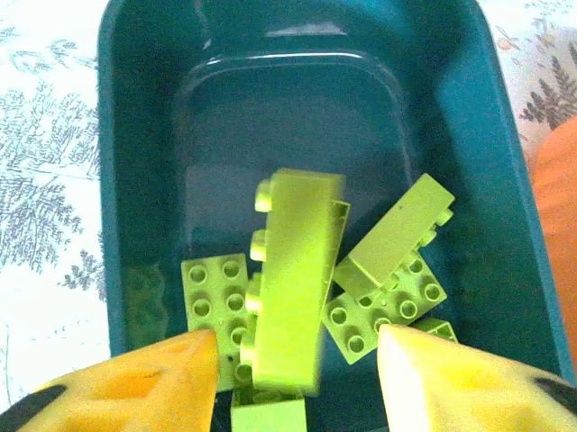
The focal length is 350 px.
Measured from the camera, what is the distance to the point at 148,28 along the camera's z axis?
0.489 feet

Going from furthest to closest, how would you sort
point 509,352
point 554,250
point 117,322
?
point 554,250, point 509,352, point 117,322

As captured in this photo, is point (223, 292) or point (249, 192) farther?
point (249, 192)

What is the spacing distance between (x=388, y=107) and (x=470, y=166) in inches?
2.54

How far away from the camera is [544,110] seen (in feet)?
0.745

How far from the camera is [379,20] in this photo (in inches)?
7.18

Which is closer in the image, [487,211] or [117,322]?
[117,322]

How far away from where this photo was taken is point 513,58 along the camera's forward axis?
9.10 inches

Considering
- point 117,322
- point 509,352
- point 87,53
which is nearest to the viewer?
point 117,322

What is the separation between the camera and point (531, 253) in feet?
0.457

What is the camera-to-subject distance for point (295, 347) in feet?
0.374

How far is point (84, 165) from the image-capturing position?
0.188m

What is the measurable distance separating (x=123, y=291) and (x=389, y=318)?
11.7 cm

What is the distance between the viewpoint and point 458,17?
158mm

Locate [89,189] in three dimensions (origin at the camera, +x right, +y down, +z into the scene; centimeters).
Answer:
(-10.8, -1.5, 18.6)

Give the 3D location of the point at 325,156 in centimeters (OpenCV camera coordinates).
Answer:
(2.0, -3.5, 20.1)

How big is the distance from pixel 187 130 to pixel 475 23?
148 mm

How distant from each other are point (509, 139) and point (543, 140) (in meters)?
0.106

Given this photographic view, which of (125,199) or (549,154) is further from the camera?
(549,154)

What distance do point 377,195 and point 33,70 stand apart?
204mm

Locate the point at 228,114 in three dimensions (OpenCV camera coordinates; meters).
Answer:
(-0.035, -0.057, 0.197)

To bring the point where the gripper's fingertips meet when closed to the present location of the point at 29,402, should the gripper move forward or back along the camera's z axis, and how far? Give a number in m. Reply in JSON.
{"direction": "back", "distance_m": 0.034}

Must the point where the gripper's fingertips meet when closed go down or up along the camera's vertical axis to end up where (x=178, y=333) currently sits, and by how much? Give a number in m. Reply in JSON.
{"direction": "down", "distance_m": 0.021}

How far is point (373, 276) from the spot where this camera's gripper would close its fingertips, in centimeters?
7.0

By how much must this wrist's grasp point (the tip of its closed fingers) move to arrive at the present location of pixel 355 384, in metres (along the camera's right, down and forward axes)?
(0.031, 0.053, 0.088)

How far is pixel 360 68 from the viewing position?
209 mm

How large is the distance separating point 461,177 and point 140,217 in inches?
5.92
